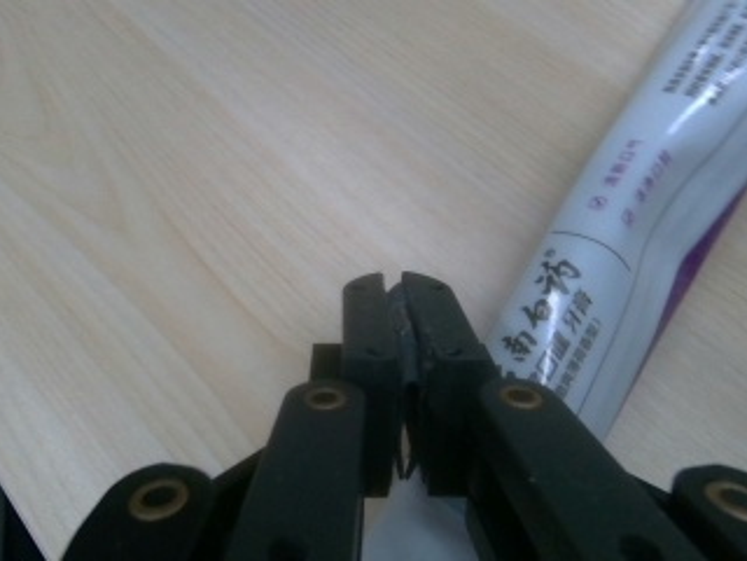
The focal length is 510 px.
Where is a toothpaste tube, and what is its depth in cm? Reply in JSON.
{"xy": [745, 54], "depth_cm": 12.4}
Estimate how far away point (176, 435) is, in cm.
12.5
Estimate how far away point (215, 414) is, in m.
0.126
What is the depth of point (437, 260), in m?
0.134
